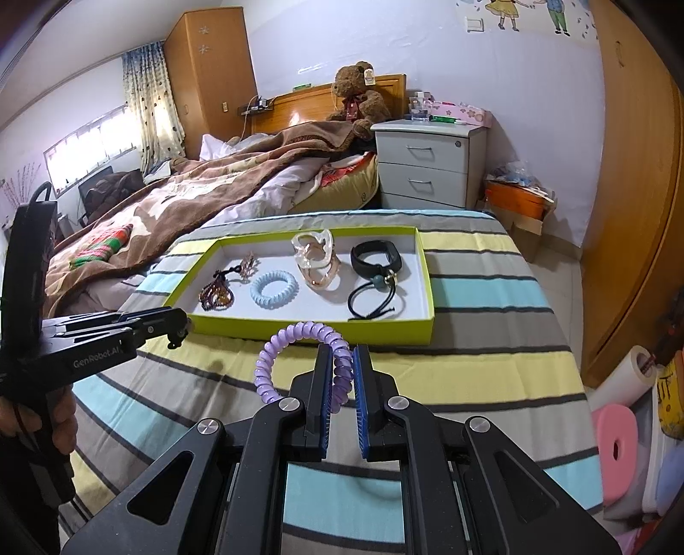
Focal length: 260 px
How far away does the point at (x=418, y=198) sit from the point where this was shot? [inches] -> 39.8 in
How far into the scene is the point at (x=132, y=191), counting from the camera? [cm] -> 170.8 cm
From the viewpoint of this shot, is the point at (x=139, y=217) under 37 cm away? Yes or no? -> no
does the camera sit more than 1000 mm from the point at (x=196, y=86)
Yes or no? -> yes
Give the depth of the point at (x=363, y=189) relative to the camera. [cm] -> 104.0 cm
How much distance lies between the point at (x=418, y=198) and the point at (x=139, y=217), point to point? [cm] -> 119.1 cm
